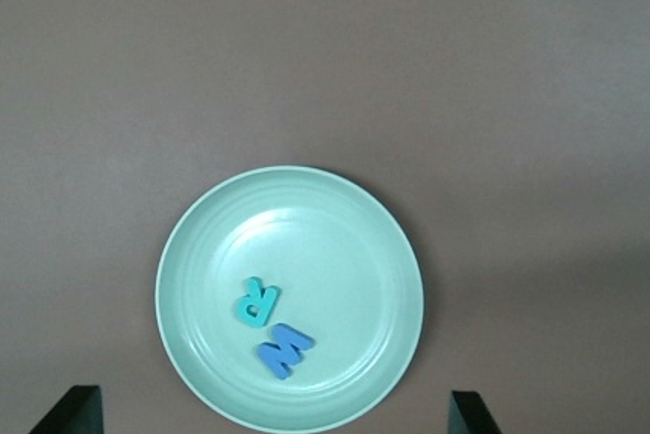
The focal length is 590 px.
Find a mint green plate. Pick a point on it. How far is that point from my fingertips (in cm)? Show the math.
Where the fingertips would meet: pixel (276, 420), depth: about 16.4 cm
Mint green plate: pixel (297, 228), depth: about 45.0 cm
Ahead = object depth - fingertip depth = 45.0 - 16.4 = 28.6 cm
Right of the fingertips: about -0.2 cm
Down from the fingertips: about -3.9 cm
Straight-line distance = sqrt(ahead^2 + right^2 + down^2) = sqrt(28.6^2 + (-0.2)^2 + (-3.9)^2) = 28.9 cm
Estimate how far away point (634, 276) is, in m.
0.435
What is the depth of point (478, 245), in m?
0.444
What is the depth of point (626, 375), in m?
0.438
